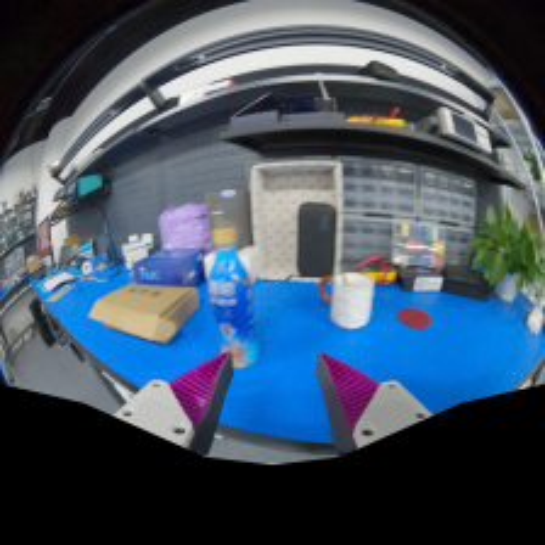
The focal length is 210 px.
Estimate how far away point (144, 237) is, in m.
1.032
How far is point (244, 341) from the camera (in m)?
0.265
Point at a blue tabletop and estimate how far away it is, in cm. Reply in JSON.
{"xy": [439, 341], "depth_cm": 27.1}
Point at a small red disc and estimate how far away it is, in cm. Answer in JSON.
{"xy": [414, 317], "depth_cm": 35.5}
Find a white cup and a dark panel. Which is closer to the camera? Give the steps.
White cup: pixel (354, 300), depth ≈ 33.7 cm
Dark panel: pixel (302, 232), depth ≈ 56.2 cm
Depths: 33.7 < 56.2
Closer to the camera: white cup
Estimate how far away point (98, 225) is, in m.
1.146
